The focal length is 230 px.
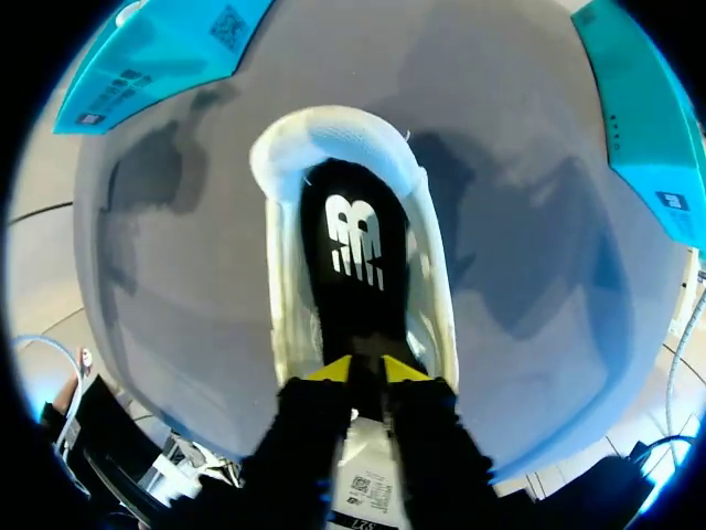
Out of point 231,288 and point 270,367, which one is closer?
point 231,288

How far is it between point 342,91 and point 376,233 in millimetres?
122

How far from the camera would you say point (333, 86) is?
13.9cm

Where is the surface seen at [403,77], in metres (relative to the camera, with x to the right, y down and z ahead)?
(0.027, -0.153, 0.135)

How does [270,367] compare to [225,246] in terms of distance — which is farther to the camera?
[270,367]

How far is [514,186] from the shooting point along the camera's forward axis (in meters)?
0.15

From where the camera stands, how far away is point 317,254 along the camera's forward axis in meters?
0.13

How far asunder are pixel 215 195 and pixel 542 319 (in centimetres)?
33.2

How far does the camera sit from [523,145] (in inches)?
5.64

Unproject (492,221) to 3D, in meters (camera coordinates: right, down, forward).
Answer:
(0.098, -0.040, 0.163)

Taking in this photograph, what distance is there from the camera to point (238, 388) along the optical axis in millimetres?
225

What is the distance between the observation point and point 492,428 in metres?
0.23

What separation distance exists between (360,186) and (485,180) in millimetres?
105

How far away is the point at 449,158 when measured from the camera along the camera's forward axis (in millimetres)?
152

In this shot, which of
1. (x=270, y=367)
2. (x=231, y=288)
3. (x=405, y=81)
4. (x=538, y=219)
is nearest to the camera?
(x=405, y=81)

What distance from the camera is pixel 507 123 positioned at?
0.14 metres

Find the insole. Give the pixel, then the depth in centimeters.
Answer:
(353, 254), 13.4 centimeters

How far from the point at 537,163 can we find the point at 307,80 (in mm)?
207
